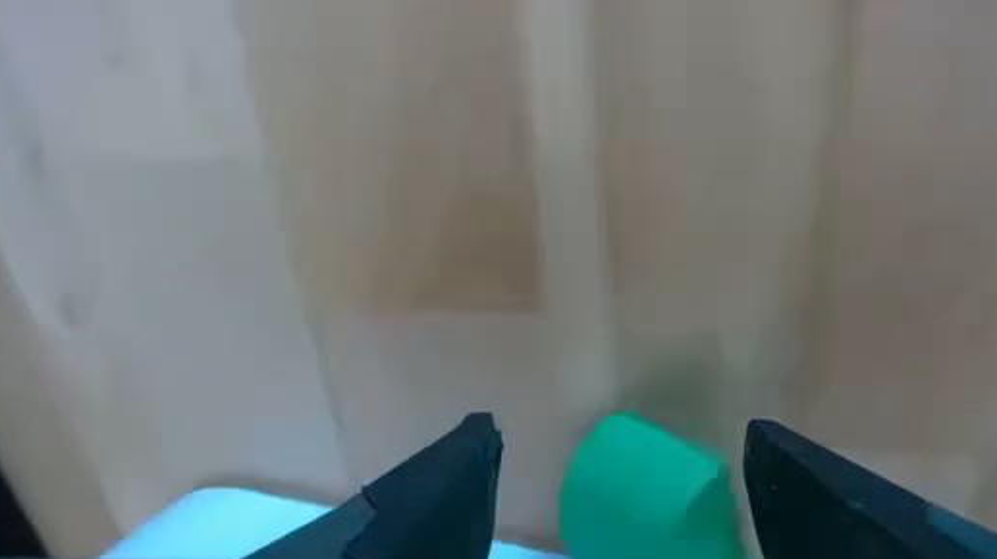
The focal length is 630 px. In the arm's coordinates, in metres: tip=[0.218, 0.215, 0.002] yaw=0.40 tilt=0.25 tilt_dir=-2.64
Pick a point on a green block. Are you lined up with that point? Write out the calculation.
Green block: pixel (650, 534)
Spot straight below the gripper: (630, 436)
Error right in the picture ~ 0.006 m
Error up in the picture ~ -0.012 m
Picture right, in the arm's axes = (cos(yaw), sin(yaw)) = (cos(0.40), sin(0.40)) = (0.921, 0.389)
Picture up, in the arm's axes = (-sin(yaw), cos(yaw)) = (-0.389, 0.921)
Move = error right * picture right + error up * picture up = 0.006 * (0.921, 0.389) + (-0.012) * (-0.389, 0.921) = (0.010, -0.009) m
New position = tip + move = (0.218, 0.215) + (0.010, -0.009) = (0.228, 0.206) m
Distance to move = sqrt(0.010**2 + (-0.009)**2) = 0.013 m
Lined up (within 0.02 m)? 0.013 < 0.02, so yes
